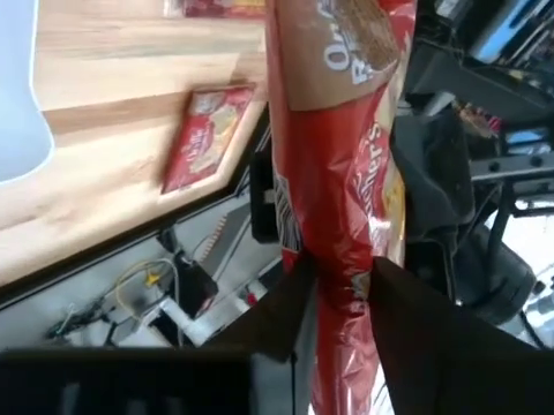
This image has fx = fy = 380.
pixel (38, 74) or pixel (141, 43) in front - Pixel (38, 74)
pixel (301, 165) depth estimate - 9.4 cm
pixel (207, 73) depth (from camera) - 41.1 cm
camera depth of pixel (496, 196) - 21.3 cm
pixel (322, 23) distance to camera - 8.4 cm
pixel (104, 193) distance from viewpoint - 43.4 cm
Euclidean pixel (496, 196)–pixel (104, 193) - 39.2 cm
